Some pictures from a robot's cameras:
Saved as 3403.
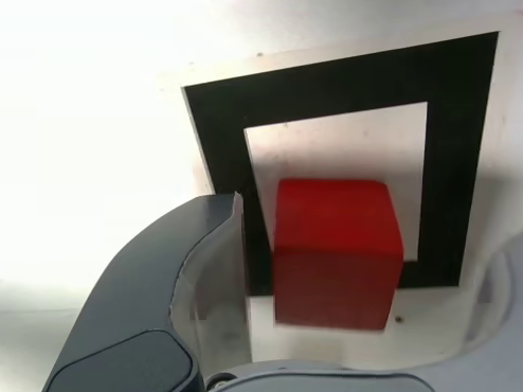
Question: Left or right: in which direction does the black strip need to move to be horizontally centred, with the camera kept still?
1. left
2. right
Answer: 1

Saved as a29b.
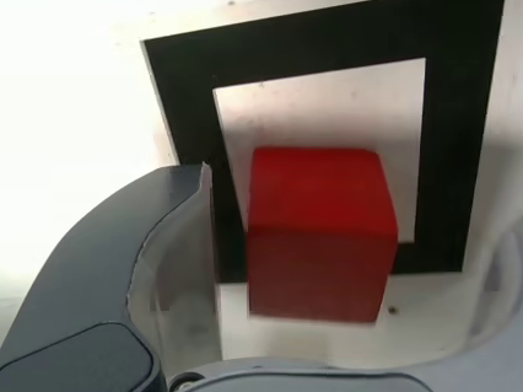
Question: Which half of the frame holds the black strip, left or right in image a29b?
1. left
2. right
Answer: 2

